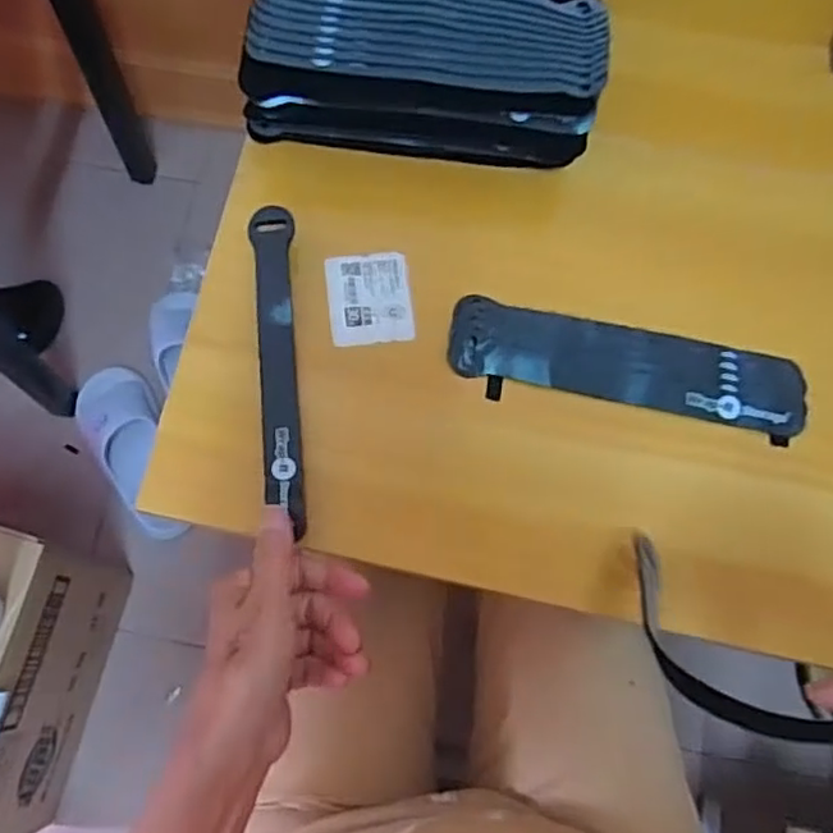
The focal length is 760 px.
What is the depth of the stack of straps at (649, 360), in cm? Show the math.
Endpoints: (448, 340), (808, 412)
Actual size ≈ 21.3 cm
Size in the image = sqrt((808 - 448)^2 + (412 - 340)^2) = 367 px
Distance = focal length * actual size / size in the image = 760 * 21.3 / 367 = 44.1 cm
